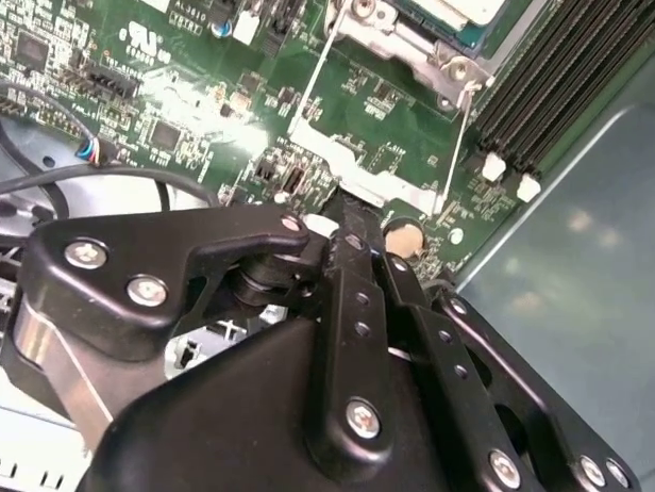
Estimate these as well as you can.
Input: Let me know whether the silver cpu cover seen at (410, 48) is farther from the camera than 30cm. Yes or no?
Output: no
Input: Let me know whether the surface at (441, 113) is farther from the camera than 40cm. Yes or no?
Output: no
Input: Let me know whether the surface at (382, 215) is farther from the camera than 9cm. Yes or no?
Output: yes
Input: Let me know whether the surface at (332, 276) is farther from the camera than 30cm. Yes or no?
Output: no
